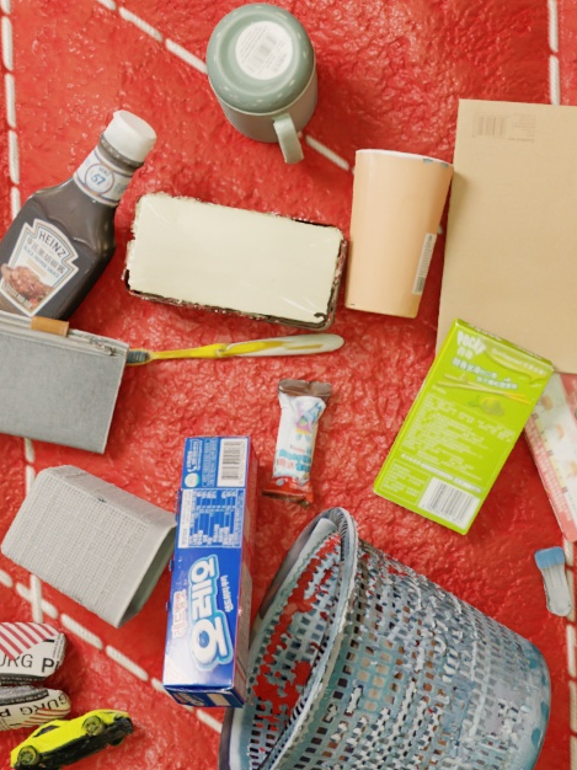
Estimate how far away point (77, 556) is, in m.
0.863
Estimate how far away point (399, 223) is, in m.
0.854
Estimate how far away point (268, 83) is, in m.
0.832
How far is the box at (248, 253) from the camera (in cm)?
89.5
